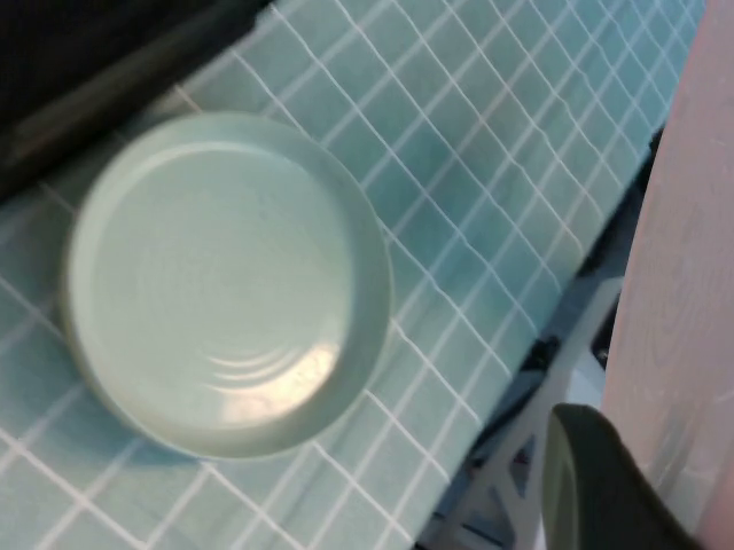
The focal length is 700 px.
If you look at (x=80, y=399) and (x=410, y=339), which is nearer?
(x=80, y=399)

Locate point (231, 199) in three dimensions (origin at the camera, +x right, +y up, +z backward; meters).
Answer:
(-0.085, 0.051, -0.429)

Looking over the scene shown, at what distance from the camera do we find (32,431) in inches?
14.23

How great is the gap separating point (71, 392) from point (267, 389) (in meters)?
0.109

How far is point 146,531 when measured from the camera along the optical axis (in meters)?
0.385

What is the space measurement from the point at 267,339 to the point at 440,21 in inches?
14.22

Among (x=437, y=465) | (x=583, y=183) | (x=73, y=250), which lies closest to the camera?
(x=73, y=250)

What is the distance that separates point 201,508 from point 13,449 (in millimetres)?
108

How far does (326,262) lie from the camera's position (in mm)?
462

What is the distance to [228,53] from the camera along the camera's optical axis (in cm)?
48.6

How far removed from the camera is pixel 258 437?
41.1 cm

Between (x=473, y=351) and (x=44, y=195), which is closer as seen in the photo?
(x=44, y=195)

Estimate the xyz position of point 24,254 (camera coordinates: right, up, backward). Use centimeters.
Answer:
(-18.6, 1.5, -37.9)

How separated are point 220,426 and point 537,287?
344mm

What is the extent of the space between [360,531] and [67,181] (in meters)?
0.287

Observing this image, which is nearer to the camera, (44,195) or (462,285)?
(44,195)

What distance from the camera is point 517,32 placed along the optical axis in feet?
2.295

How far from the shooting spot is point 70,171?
403mm

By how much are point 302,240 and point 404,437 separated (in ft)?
0.545

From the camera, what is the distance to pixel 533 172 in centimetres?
66.9

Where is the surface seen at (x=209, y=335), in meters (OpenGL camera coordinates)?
(-0.094, -0.031, -0.411)

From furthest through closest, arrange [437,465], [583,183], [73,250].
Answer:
1. [583,183]
2. [437,465]
3. [73,250]

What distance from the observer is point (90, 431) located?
379mm
